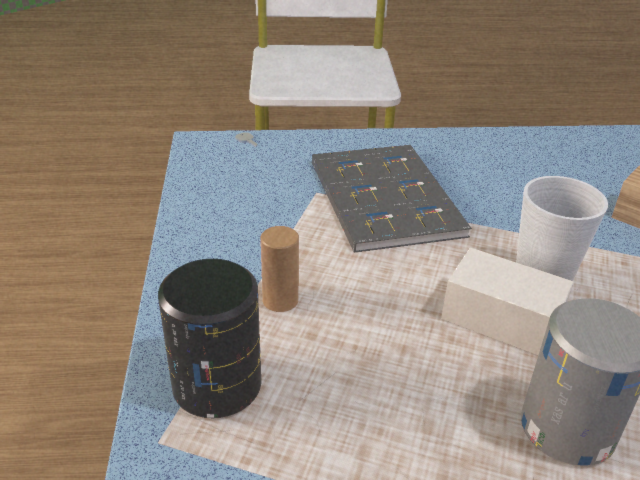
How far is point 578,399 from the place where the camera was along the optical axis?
476 mm

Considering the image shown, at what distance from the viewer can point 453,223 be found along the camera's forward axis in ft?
2.472

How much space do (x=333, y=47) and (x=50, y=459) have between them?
1497mm

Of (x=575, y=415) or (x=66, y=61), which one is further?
(x=66, y=61)

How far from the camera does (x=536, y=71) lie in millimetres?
3334

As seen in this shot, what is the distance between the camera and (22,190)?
2.355m

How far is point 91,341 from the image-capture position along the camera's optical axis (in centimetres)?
177.9

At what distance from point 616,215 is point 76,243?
67.96 inches

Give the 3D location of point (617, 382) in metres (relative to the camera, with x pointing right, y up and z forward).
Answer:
(0.200, -0.096, 0.458)

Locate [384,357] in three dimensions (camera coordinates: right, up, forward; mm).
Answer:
(57, -104, 604)

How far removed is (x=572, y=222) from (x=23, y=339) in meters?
1.569

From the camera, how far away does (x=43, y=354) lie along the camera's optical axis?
1738mm

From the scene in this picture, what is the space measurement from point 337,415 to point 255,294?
12.7 cm

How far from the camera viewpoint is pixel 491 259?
25.37 inches

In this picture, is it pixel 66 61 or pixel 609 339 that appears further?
pixel 66 61

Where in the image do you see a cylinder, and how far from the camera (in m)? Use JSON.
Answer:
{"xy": [280, 268], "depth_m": 0.616}

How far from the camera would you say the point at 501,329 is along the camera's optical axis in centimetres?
61.6

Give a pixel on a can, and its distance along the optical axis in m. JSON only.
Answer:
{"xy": [584, 382], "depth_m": 0.466}

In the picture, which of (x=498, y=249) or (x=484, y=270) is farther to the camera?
(x=498, y=249)
